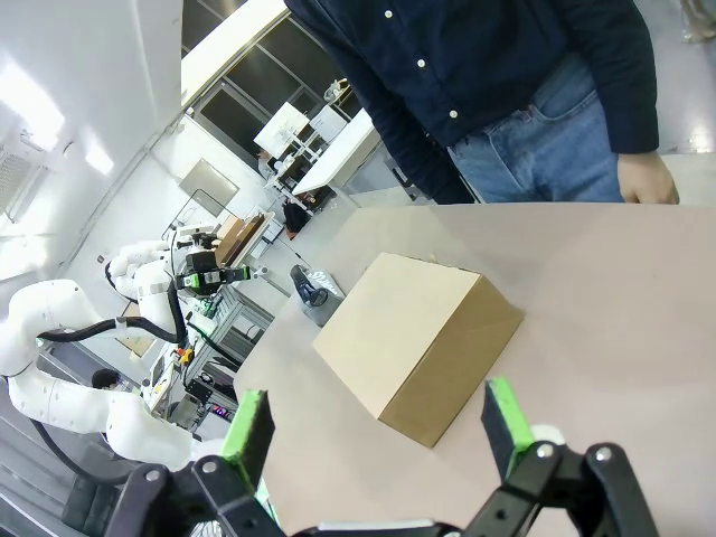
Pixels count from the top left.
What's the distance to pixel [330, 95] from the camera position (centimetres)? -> 594
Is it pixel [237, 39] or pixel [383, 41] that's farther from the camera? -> pixel [237, 39]
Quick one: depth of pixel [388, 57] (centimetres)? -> 53
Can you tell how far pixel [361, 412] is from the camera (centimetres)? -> 55
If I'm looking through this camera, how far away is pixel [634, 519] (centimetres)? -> 6
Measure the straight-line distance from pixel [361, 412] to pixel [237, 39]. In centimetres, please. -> 647
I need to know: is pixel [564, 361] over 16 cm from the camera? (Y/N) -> Y
